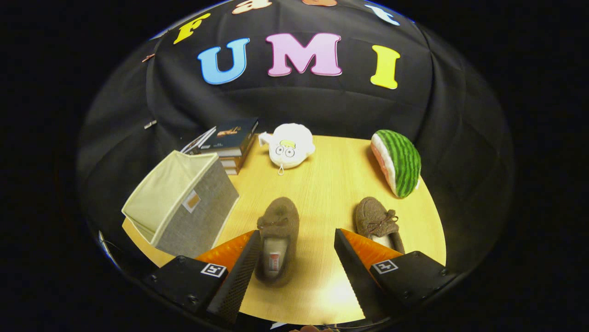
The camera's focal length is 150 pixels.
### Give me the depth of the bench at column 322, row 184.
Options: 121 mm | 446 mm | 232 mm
446 mm

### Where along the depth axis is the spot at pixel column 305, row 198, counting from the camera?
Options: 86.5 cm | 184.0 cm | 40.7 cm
40.7 cm

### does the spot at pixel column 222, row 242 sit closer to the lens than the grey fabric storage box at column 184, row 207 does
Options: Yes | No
No

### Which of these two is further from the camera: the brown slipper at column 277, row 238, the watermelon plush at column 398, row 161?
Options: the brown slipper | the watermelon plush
the watermelon plush

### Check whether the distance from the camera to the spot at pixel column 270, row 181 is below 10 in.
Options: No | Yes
No

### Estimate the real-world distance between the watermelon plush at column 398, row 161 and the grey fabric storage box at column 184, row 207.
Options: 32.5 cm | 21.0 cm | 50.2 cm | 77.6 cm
50.2 cm

